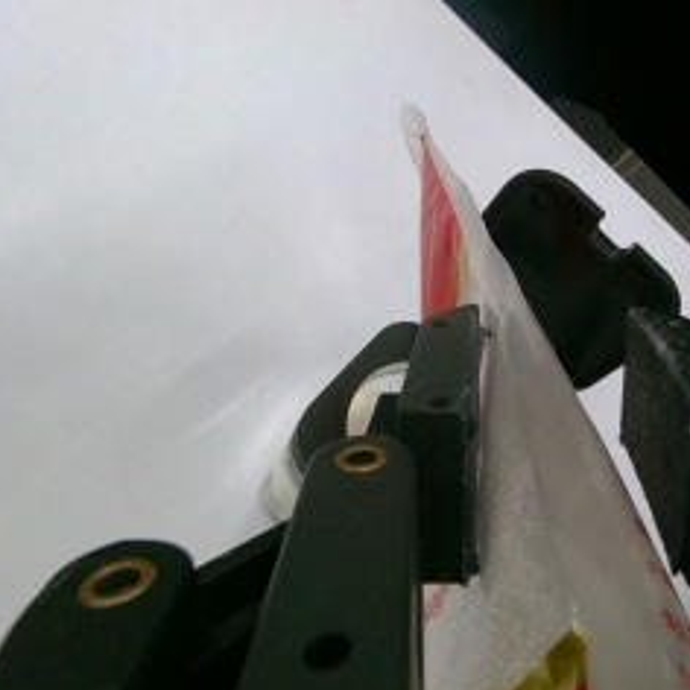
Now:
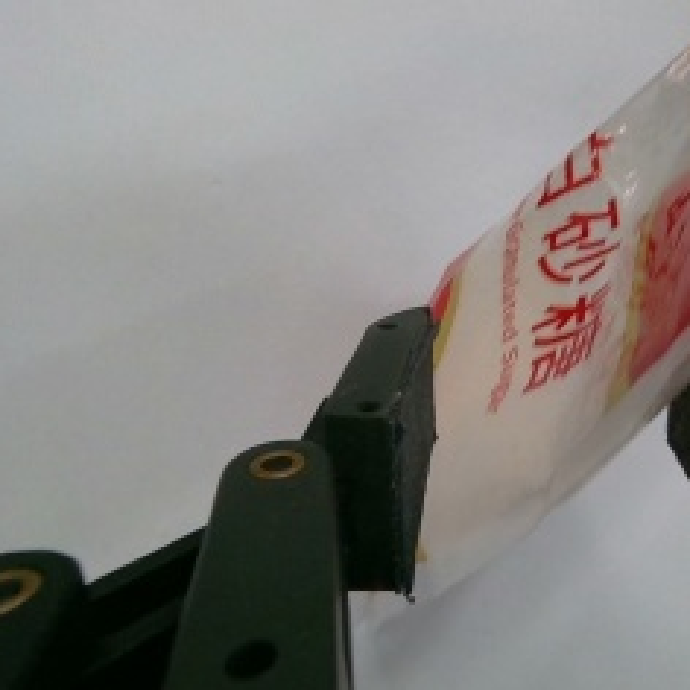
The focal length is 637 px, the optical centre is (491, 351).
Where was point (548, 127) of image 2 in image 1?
[100, 343]
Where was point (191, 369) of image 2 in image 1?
out of view
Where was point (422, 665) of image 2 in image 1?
out of view
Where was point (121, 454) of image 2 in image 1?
out of view
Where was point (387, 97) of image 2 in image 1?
out of view
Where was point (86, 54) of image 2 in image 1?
out of view
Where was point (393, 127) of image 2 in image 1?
out of view
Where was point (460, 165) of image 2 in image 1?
out of view
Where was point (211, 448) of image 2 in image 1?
out of view
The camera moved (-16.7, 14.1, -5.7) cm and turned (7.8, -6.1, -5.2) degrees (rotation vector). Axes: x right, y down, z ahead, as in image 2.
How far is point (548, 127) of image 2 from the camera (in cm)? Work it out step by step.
Same point in image 1: (100, 343)
Lens distortion: small
With the camera's turn undone = (100, 343) rotated by (-7.8, 6.1, 5.2) degrees = (185, 397)
Disparity in x = 185 - 548 = -363 px
Pixels from centre = 185 - 491 = -306 px
Depth = (focal length · move right - pixels from centre · move ahead) / disparity = (637 · (-16.7) - (-306) · (-5.7)) / (-363) = (-10637.9 - 1744.2) / (-363) = -12382.1 / (-363) = 34.1 cm
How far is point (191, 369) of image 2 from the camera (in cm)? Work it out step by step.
Same point in image 1: out of view, so can't triangulate
Estimated depth ≈ 20.1 cm
